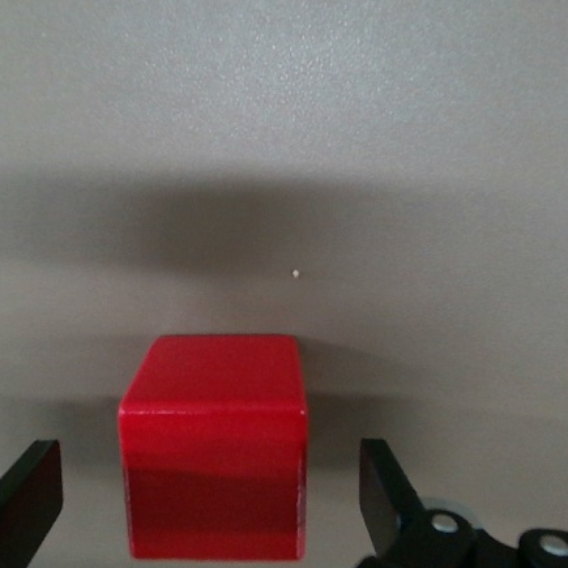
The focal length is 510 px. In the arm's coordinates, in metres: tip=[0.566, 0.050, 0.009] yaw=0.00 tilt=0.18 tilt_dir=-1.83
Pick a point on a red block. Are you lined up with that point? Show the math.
Red block: pixel (214, 425)
Spot straight below the gripper: (211, 451)
Error right in the picture: about 0.005 m
Error up in the picture: about 0.028 m
Picture right, in the arm's axes = (cos(yaw), sin(yaw)) = (cos(0.00), sin(0.00)) = (1.000, 0.000)
Picture up, in the arm's axes = (-sin(yaw), cos(yaw)) = (0.000, 1.000)
Move = error right * picture right + error up * picture up = 0.005 * (1.000, 0.000) + 0.028 * (0.000, 1.000) = (0.005, 0.028) m
New position = tip + move = (0.566, 0.050) + (0.005, 0.028) = (0.571, 0.078) m
Distance to move = sqrt(0.005^2 + 0.028^2) = 0.028 m
Lined up (within 0.02 m)? 0.028 >= 0.02, so no
